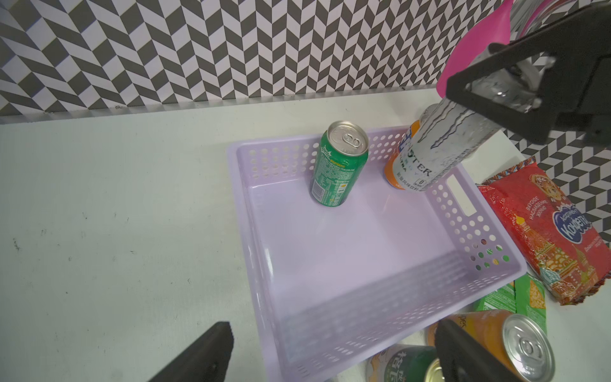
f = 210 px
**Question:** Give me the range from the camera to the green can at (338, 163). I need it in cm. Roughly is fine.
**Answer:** ~26 cm

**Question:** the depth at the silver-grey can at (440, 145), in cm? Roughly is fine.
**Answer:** ~22 cm

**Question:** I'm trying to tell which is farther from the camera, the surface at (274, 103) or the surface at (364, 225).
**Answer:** the surface at (274, 103)

